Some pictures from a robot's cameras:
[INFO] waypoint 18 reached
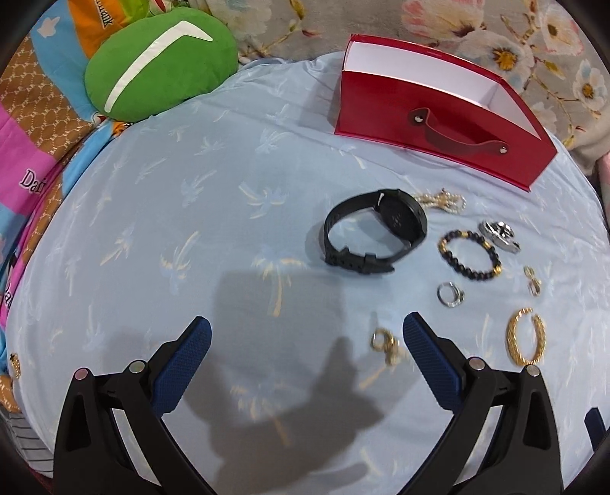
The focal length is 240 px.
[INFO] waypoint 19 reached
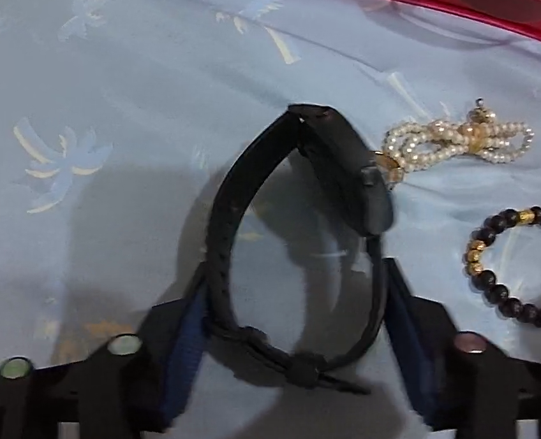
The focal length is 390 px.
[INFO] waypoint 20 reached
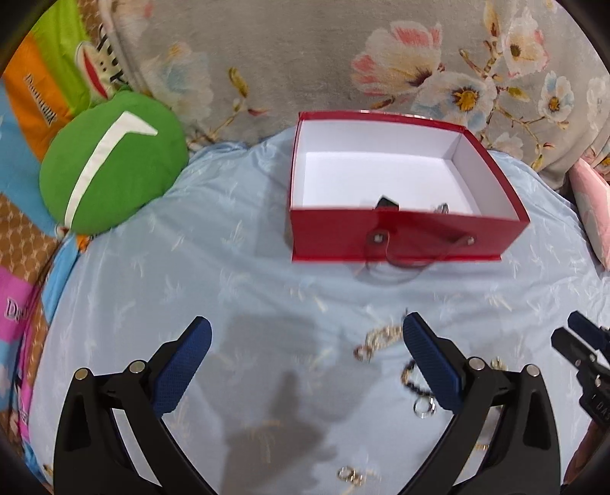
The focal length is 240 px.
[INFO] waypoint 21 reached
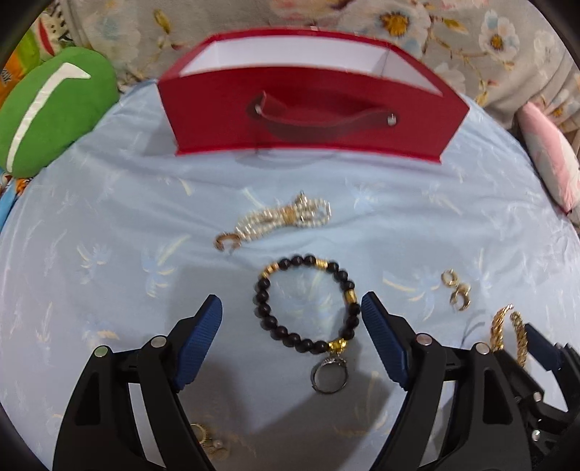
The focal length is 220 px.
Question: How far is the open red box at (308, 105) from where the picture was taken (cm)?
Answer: The range from the camera to the open red box at (308, 105) is 17.7 centimetres.

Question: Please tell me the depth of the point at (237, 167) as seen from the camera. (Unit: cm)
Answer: Looking through the camera, the point at (237, 167) is about 19.7 centimetres away.

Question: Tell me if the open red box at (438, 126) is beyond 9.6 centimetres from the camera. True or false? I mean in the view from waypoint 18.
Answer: True

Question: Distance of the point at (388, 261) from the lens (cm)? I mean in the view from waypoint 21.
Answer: The distance from the camera to the point at (388, 261) comes out to 14.9 centimetres.

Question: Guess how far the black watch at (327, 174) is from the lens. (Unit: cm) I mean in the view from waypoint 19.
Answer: The depth at the black watch at (327, 174) is 11.9 centimetres.

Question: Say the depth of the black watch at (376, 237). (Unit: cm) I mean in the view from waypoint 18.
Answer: The range from the camera to the black watch at (376, 237) is 18.9 centimetres.

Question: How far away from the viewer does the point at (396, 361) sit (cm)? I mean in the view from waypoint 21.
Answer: The point at (396, 361) sits 6.7 centimetres from the camera.

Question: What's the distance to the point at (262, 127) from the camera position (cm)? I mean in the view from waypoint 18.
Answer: The point at (262, 127) appears at a camera distance of 27.9 centimetres.

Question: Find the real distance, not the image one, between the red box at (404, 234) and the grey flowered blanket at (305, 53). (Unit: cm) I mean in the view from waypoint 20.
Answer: The Euclidean distance from the red box at (404, 234) to the grey flowered blanket at (305, 53) measures 35.2 centimetres.

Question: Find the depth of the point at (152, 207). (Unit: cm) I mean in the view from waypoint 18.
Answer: The point at (152, 207) is at a depth of 21.3 centimetres.

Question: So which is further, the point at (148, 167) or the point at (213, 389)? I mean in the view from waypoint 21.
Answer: When the point at (148, 167) and the point at (213, 389) are compared by camera distance, the farther is the point at (148, 167).

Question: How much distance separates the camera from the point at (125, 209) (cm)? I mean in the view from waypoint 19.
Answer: From the lens, the point at (125, 209) is about 13.8 centimetres away.

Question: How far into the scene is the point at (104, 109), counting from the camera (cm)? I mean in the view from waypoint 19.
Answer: Seen from the camera, the point at (104, 109) lies at a depth of 15.3 centimetres.

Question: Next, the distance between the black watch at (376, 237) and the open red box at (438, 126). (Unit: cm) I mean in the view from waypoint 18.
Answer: The estimated distance from the open red box at (438, 126) to the black watch at (376, 237) is 16.9 centimetres.

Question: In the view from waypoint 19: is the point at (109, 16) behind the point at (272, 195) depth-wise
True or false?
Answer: True

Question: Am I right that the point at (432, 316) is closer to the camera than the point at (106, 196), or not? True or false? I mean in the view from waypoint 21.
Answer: True

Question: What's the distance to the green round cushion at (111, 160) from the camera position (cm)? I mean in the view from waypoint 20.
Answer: Along the camera's viewing axis, the green round cushion at (111, 160) is 31.2 centimetres out.

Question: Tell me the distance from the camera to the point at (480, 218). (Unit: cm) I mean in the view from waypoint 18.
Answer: From the lens, the point at (480, 218) is about 20.2 centimetres away.

